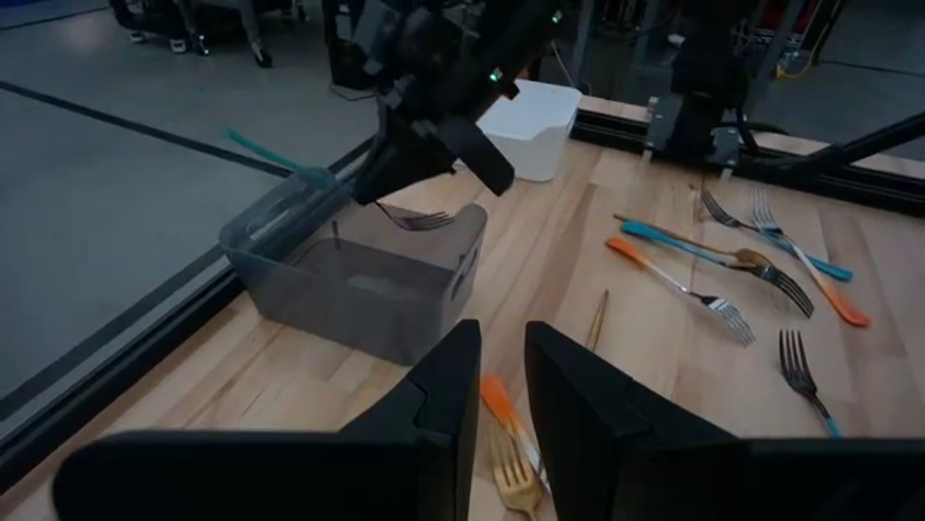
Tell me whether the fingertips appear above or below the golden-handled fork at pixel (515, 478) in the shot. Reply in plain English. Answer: The fingertips appear above the golden-handled fork at pixel (515, 478) in the shot.
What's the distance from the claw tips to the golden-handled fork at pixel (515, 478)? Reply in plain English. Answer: The golden-handled fork at pixel (515, 478) lies roughly 240 mm from the fingertips.
